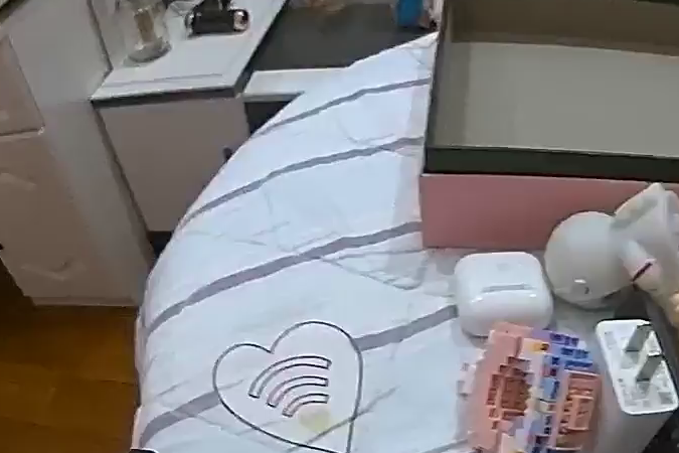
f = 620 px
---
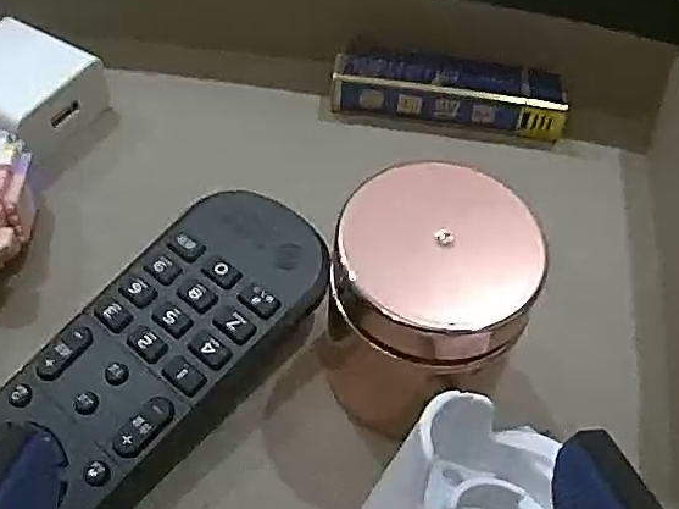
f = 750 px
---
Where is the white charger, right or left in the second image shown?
Left.
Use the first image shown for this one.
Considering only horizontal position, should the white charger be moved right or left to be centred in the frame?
Left.
